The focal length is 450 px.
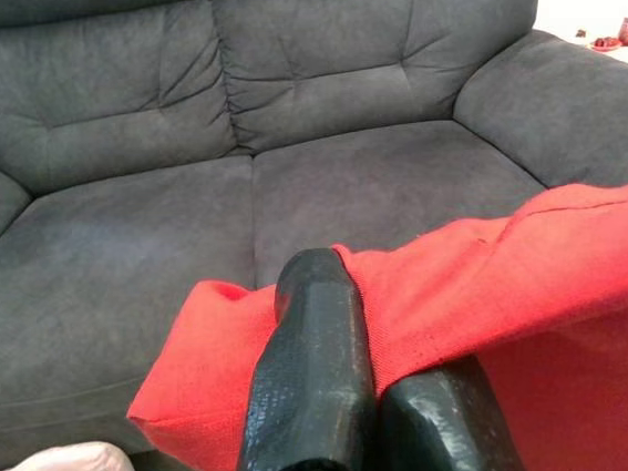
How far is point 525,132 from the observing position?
754 mm

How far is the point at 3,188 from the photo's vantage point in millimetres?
899

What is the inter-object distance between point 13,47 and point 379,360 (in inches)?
42.29

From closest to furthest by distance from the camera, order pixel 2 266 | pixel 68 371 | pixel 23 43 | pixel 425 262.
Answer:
pixel 425 262, pixel 68 371, pixel 2 266, pixel 23 43

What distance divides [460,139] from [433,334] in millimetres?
861

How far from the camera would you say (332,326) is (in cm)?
6.2

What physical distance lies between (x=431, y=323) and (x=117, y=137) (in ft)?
3.22

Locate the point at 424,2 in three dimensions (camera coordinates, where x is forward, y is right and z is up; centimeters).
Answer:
(90.3, 22.3, 47.0)

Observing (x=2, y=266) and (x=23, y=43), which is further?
(x=23, y=43)

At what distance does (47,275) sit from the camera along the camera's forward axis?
674 mm

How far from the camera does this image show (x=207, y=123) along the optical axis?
3.128ft

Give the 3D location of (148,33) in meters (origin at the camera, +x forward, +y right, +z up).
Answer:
(0.897, -0.327, 0.400)

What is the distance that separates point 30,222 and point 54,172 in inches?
5.50

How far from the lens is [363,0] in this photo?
0.90 metres

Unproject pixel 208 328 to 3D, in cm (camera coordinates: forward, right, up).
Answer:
(10.1, -2.4, -2.1)

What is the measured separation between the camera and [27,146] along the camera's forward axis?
91.1 cm

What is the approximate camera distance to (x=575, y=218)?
0.222 feet

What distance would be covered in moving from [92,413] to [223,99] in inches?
25.21

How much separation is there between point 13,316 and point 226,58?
0.61 metres

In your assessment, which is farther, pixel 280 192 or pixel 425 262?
pixel 280 192

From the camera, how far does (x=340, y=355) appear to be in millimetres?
58

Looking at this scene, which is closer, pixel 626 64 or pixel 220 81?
pixel 626 64

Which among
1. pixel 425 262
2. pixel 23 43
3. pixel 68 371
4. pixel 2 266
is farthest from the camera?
pixel 23 43
